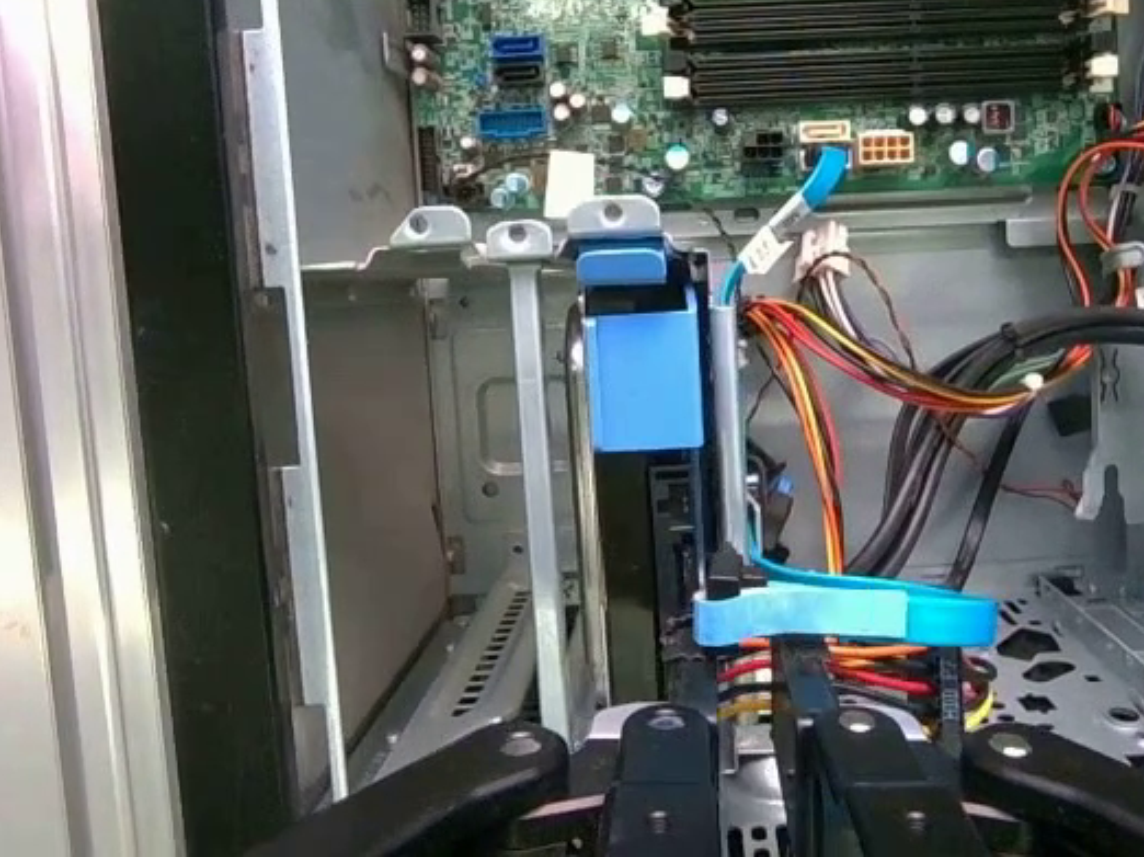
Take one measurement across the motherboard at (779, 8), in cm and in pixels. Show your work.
True size ≈ 23.7 cm
Edge pixels: (406, 8), (1120, 8)
Size in the image = 1120 − 406 = 714 px
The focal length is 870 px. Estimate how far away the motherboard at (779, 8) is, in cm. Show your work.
Distance from the camera = focal length × true size / size in the image = 870 × 23.7 / 714 = 28.9 cm
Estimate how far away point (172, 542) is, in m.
0.149
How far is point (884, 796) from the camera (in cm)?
9.4
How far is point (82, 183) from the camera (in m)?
0.142
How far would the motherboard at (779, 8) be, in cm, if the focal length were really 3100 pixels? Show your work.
Distance from the camera = focal length × true size / size in the image = 3100 × 23.7 / 714 = 102.9 cm
